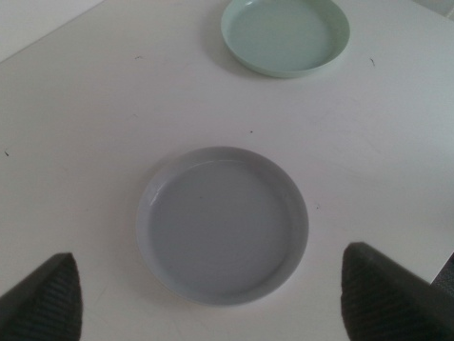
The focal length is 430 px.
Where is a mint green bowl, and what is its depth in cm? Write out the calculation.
Pixel: (285, 35)
Edge pixels: (224, 39), (348, 39)
Size in the image = 348 - 224 = 124 px
True size ≈ 18.8 cm
Depth = focal length × true size / size in the image = 430 × 18.8 / 124 = 65.2 cm
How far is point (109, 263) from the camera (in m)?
0.47
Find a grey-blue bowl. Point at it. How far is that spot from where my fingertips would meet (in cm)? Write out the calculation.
Where the fingertips would meet: at (213, 284), depth ≈ 11.9 cm
Grey-blue bowl: at (222, 222), depth ≈ 49.2 cm
Ahead = object depth - fingertip depth = 49.2 - 11.9 = 37.3 cm
Right of the fingertips ≈ 2.2 cm
Down from the fingertips ≈ 2.7 cm
Total distance = √(ahead² + right² + down²) = √(37.3² + 2.2² + 2.7²) = 37.5 cm
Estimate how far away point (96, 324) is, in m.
0.43
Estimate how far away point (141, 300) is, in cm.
44.6
